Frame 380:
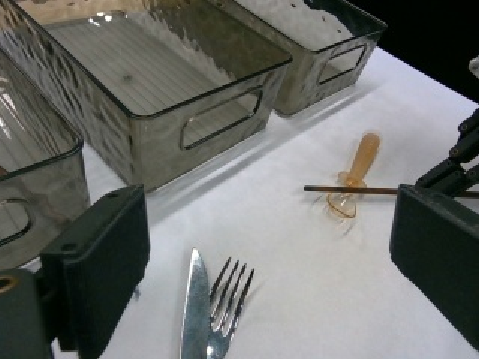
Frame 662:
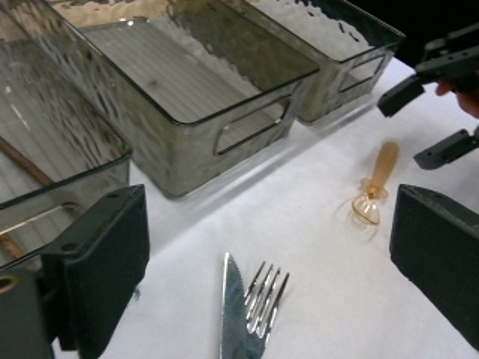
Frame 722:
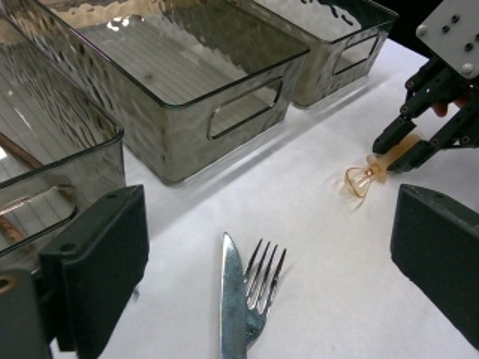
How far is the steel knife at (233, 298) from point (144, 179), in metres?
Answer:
0.114 m.
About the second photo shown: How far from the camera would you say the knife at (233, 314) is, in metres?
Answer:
0.196 m.
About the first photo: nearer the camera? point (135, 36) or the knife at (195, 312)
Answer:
The knife at (195, 312).
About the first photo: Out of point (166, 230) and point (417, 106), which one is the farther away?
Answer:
Point (417, 106).
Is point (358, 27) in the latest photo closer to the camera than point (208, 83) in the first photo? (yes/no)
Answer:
No.
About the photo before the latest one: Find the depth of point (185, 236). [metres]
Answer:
0.230 m.
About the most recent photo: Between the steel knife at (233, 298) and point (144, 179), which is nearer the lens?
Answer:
The steel knife at (233, 298).
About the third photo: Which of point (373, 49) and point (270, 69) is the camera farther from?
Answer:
Point (373, 49).
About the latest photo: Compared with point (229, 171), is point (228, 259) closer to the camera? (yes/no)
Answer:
Yes.
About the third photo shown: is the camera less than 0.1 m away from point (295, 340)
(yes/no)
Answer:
No.
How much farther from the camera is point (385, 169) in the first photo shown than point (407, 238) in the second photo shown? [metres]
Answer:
0.233 m.
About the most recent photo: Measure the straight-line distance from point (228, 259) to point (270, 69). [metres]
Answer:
0.143 m.
